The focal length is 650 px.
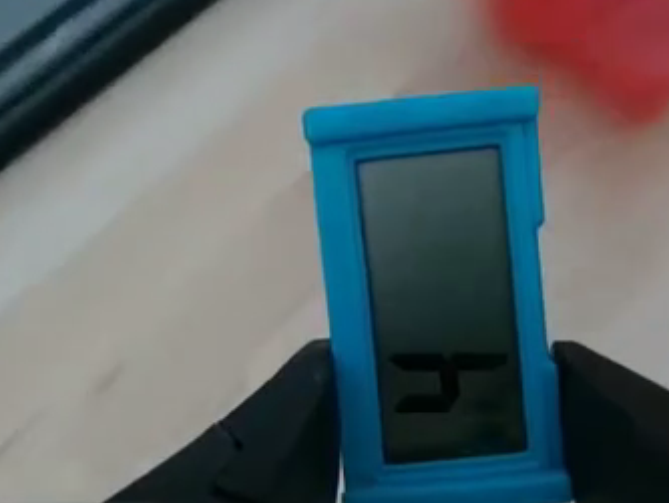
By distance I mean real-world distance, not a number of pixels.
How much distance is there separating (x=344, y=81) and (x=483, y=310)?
0.781 feet

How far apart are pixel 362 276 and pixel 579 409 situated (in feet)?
0.120

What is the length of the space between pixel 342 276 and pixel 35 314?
0.780 feet

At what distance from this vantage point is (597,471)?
85 mm

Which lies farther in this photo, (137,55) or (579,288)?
(137,55)

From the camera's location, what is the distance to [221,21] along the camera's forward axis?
1.135ft

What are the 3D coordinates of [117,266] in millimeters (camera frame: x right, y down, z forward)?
(-96, 7, 297)

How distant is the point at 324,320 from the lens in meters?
0.268

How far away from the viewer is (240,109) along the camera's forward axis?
321 millimetres

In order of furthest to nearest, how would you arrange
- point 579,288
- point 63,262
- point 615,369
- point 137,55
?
point 137,55
point 63,262
point 579,288
point 615,369

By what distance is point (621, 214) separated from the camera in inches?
10.34

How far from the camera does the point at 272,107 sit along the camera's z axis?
0.317 m

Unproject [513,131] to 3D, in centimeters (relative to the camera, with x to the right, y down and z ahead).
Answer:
(2.7, -1.8, 9.5)

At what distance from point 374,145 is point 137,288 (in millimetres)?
216

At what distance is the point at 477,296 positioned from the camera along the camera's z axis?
97mm

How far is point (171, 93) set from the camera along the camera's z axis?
33.3cm

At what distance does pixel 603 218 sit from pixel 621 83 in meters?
0.055

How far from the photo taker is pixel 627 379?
0.085 meters

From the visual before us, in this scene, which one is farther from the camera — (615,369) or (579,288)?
(579,288)

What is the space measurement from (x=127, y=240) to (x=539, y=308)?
9.49 inches

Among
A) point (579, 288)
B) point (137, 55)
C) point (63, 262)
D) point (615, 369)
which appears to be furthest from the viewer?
point (137, 55)

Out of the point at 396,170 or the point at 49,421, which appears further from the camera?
the point at 49,421

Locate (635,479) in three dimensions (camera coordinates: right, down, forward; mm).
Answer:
(36, 27, 74)
